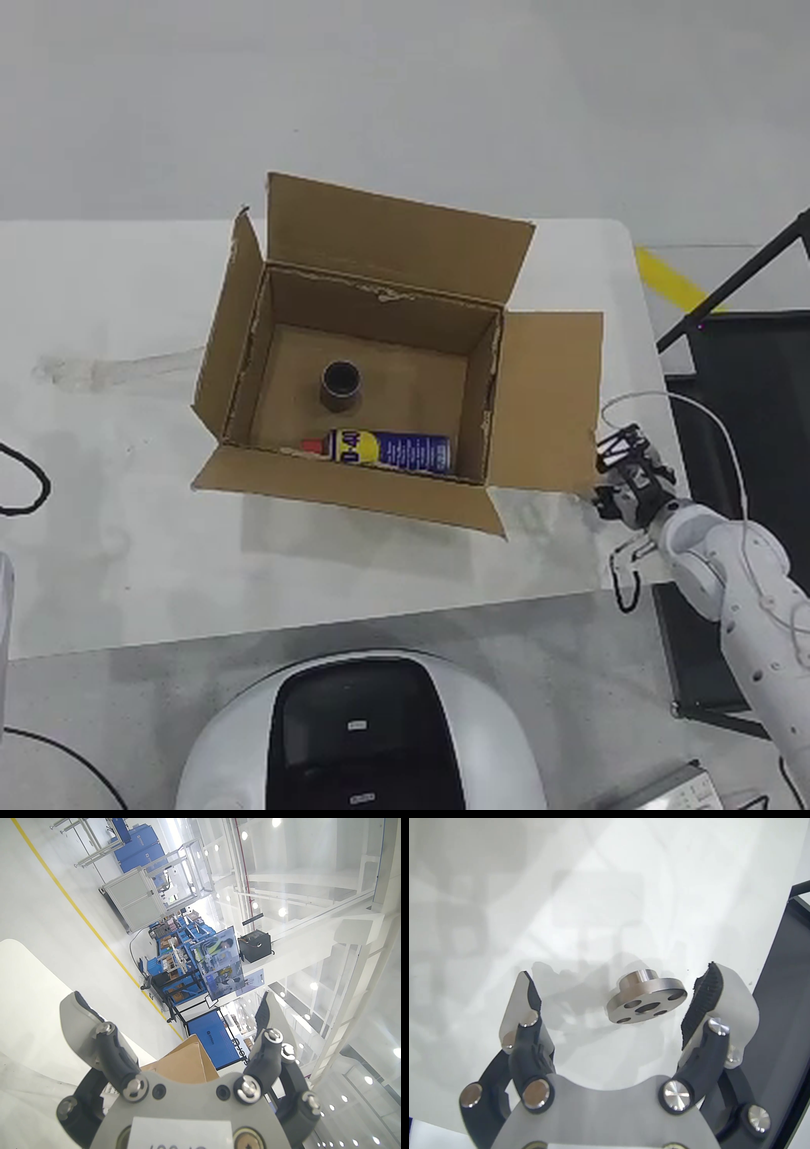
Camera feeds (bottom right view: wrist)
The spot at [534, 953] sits fourteen centimetres from the camera.
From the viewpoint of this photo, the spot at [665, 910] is fifteen centimetres away.
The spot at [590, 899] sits fourteen centimetres from the camera.
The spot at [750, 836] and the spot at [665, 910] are eleven centimetres apart.
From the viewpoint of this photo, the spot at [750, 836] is fifteen centimetres away.
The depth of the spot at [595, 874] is fourteen centimetres.
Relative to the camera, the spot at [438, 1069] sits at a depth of fourteen centimetres.
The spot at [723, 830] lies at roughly fourteen centimetres from the camera.
